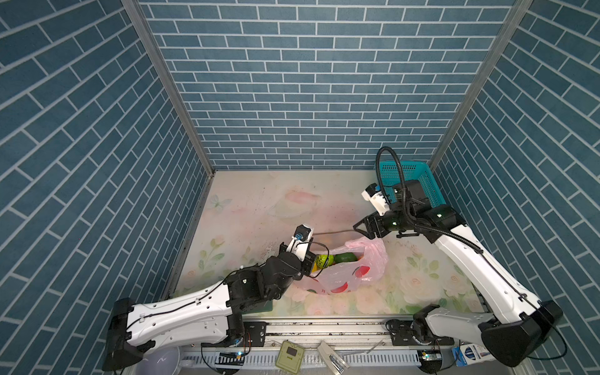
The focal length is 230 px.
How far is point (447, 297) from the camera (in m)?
0.836
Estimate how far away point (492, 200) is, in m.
0.851
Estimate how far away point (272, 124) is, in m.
1.063
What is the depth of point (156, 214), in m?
0.836
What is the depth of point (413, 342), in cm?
73.4
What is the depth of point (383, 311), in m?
0.803
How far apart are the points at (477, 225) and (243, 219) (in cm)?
98.5
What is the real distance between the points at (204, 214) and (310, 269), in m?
0.687
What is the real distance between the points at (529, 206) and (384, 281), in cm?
51.6
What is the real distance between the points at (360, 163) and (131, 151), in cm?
99.2
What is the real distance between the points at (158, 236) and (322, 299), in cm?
64.4
